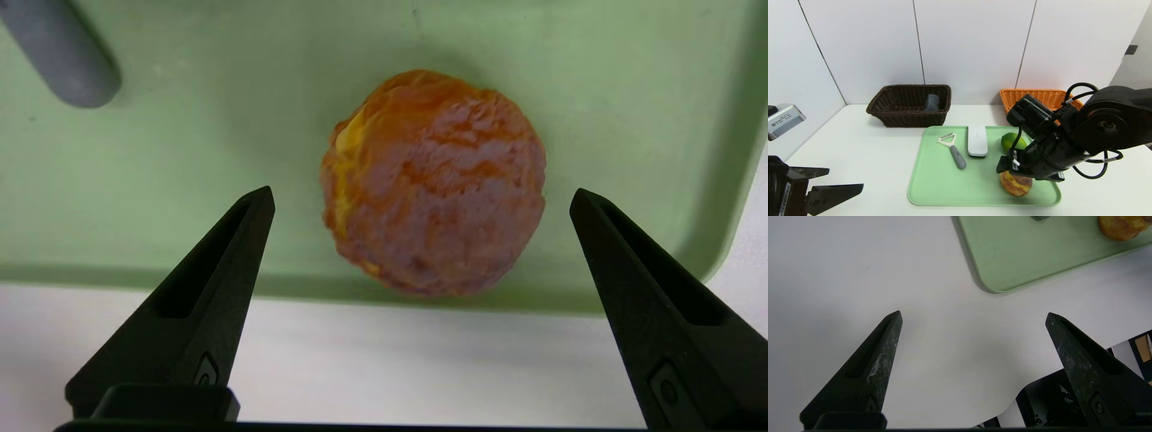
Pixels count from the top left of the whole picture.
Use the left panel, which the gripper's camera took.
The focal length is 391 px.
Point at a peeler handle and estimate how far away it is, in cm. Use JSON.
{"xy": [59, 59], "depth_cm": 14.4}
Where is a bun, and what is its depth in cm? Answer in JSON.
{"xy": [435, 181], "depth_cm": 10.7}
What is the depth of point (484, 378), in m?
0.20
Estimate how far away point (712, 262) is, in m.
0.14
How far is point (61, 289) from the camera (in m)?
0.23
